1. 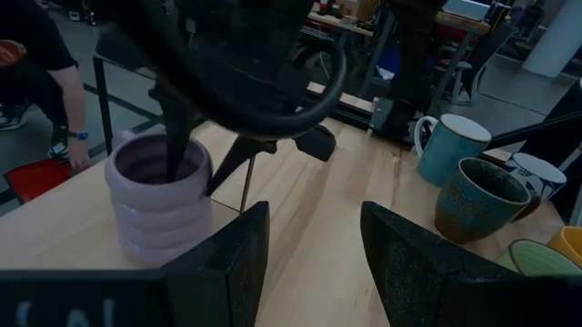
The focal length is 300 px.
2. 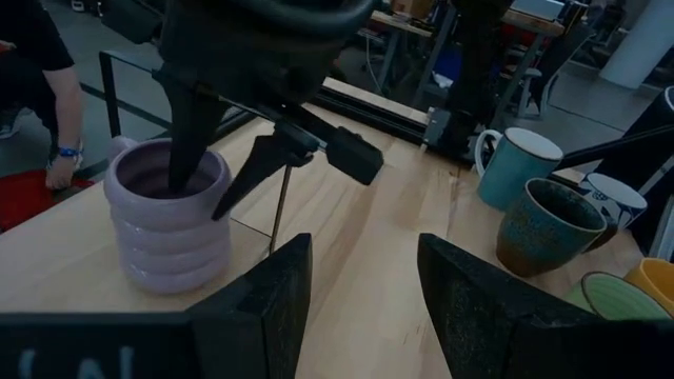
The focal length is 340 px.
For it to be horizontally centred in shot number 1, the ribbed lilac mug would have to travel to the right.
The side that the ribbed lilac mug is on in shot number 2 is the left.
